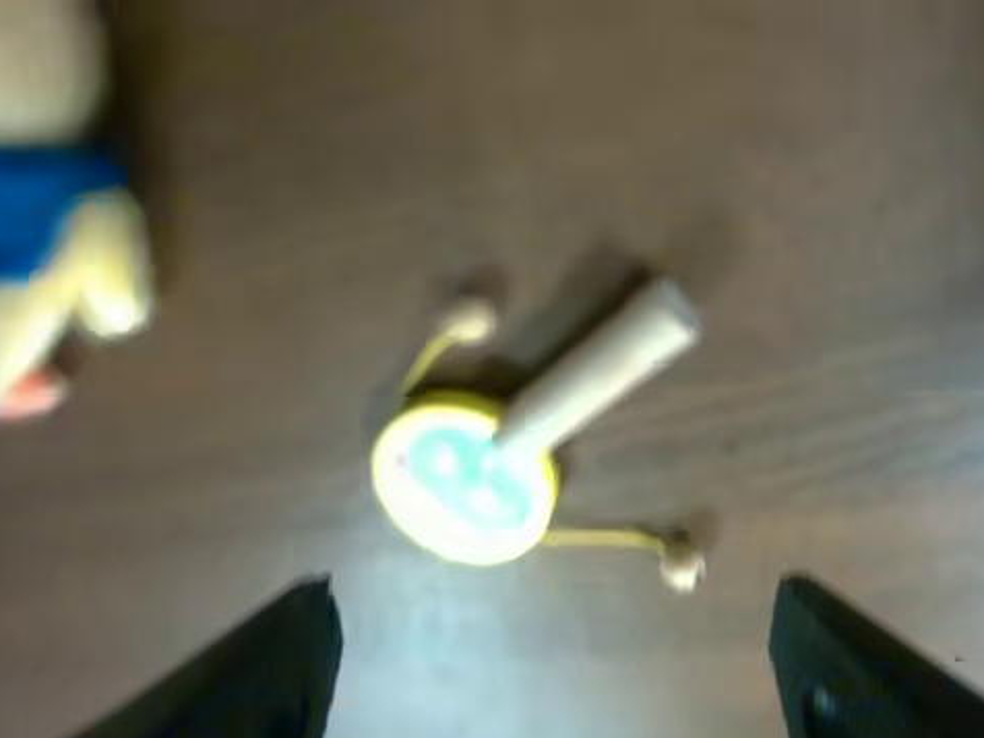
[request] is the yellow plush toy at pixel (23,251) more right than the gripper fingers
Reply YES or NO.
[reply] NO
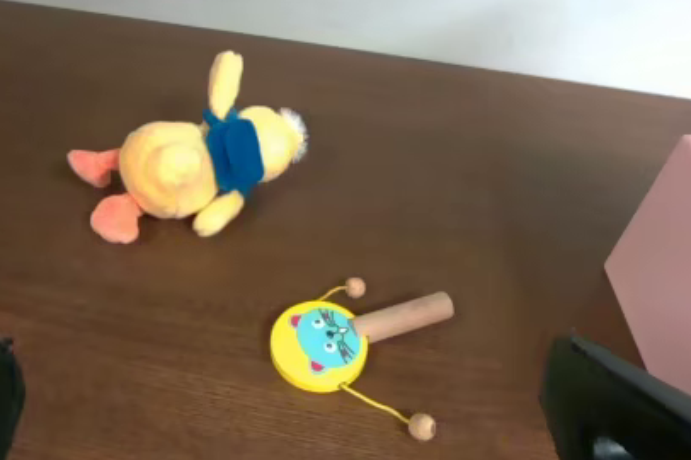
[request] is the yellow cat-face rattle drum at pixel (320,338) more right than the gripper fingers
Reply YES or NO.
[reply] YES
